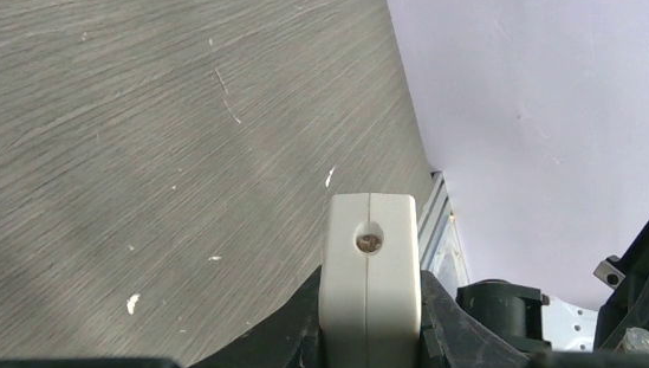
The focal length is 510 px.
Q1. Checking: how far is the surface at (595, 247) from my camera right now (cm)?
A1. 73.0 cm

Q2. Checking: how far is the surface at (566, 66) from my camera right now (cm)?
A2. 63.0 cm

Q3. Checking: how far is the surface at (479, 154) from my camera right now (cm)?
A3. 72.7 cm

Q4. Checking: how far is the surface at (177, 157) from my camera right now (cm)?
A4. 30.3 cm

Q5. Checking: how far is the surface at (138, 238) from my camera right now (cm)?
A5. 27.1 cm

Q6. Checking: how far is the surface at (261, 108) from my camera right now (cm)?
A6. 38.4 cm

